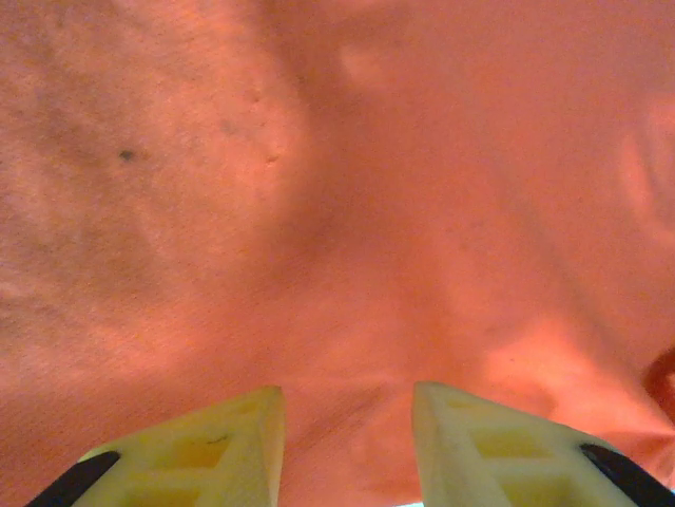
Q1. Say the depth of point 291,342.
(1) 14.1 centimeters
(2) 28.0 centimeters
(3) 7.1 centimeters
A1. (1) 14.1 centimeters

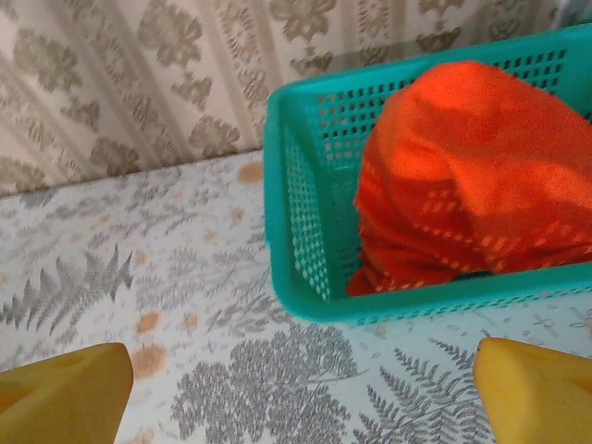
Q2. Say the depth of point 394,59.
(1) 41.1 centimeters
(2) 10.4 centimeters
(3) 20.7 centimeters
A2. (1) 41.1 centimeters

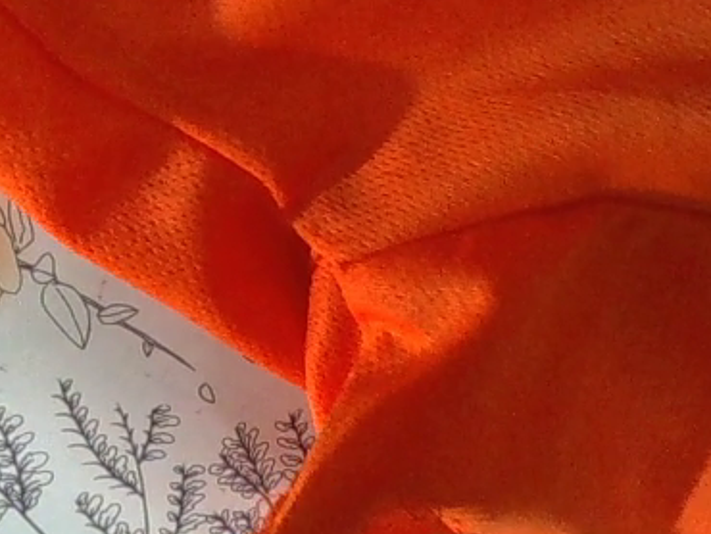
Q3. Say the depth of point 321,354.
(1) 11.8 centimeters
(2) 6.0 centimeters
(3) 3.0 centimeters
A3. (1) 11.8 centimeters

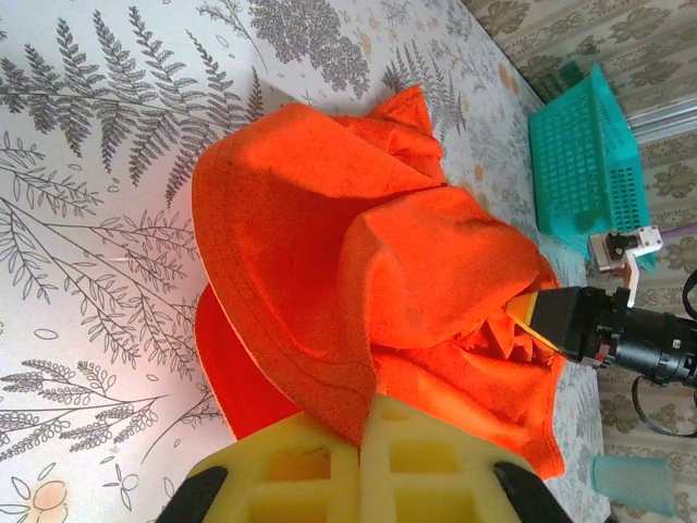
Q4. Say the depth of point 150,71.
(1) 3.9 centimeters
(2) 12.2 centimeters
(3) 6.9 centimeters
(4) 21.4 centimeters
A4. (4) 21.4 centimeters

